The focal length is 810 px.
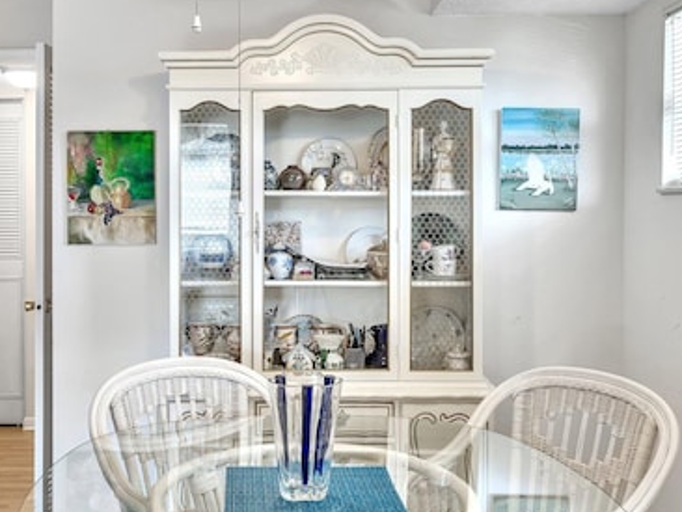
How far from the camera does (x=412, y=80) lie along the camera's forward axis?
123 inches

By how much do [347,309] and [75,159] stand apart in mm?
1329

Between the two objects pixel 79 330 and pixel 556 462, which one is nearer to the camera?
pixel 556 462

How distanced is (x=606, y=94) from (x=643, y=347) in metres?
1.06

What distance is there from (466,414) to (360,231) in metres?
0.82

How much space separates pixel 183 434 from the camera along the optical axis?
231 cm

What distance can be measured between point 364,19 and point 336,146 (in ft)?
2.04

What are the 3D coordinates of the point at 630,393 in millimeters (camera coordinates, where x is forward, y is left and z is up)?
(2337, -810, -386)

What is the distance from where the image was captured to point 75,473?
209cm

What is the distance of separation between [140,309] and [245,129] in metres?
0.93

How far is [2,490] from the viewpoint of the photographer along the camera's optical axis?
158 inches

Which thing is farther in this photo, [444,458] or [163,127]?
[163,127]

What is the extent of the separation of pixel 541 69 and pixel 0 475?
3.39 meters

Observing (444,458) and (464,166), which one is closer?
(444,458)

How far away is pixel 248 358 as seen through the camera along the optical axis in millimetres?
3139

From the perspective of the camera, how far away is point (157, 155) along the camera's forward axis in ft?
11.3

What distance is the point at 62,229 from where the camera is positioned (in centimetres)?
343

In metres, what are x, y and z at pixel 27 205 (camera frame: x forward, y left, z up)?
(5.28, 2.10, 0.34)

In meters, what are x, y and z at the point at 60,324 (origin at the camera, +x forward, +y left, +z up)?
(3.42, 1.21, -0.30)

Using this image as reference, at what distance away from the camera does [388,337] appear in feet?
10.4

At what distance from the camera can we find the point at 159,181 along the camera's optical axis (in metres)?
3.44
